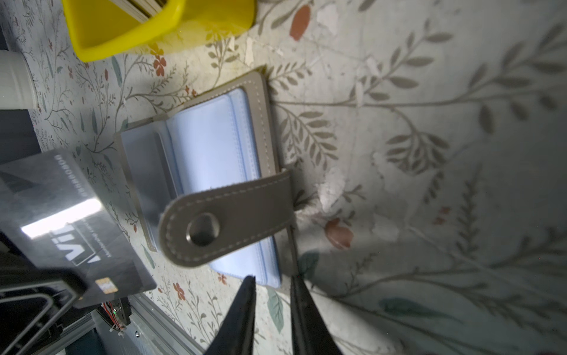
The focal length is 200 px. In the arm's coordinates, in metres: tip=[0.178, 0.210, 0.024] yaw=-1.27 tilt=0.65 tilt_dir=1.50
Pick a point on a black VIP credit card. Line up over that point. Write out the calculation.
Black VIP credit card: at (77, 221)
Where the gripper would land: (281, 275)
Gap right in the image: about -0.085 m
Gap up in the image: about 0.026 m
Image right, in the arm's axes = (cos(yaw), sin(yaw)) = (cos(-1.27), sin(-1.27)) = (0.296, -0.955)
Image up, in the arm's axes = (-sin(yaw), cos(yaw)) = (0.955, 0.296)
Move = gap right * image right + gap up * image up = -0.085 * (0.296, -0.955) + 0.026 * (0.955, 0.296) = (0.000, 0.089) m
Target = tip + move = (0.178, 0.210) + (0.000, 0.089) = (0.178, 0.299) m
Length of the move = sqrt(0.000^2 + 0.089^2) = 0.089 m
Lined up already (within 0.02 m)? 0.089 >= 0.02, so no
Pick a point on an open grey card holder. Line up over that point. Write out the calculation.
Open grey card holder: at (211, 141)
Where the gripper would land: (281, 275)
Gap right in the image: about -0.041 m
Gap up in the image: about 0.062 m
Image right, in the arm's axes = (cos(yaw), sin(yaw)) = (cos(-1.27), sin(-1.27)) = (0.296, -0.955)
Image up, in the arm's axes = (-sin(yaw), cos(yaw)) = (0.955, 0.296)
Move = gap right * image right + gap up * image up = -0.041 * (0.296, -0.955) + 0.062 * (0.955, 0.296) = (0.047, 0.058) m
Target = tip + move = (0.178, 0.210) + (0.047, 0.058) = (0.225, 0.268) m
Length of the move = sqrt(0.047^2 + 0.058^2) = 0.075 m
Lined up already (within 0.02 m)? 0.075 >= 0.02, so no
